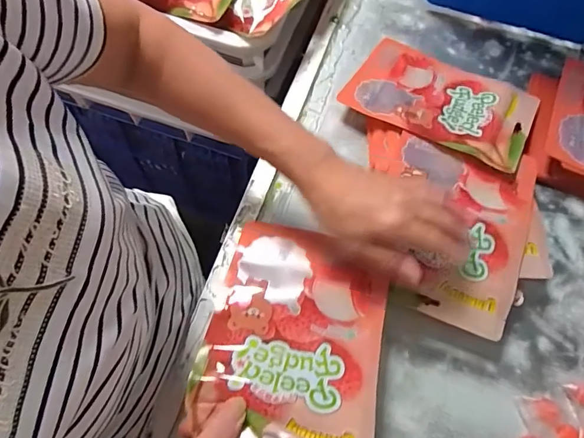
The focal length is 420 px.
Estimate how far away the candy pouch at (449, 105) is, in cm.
53.2
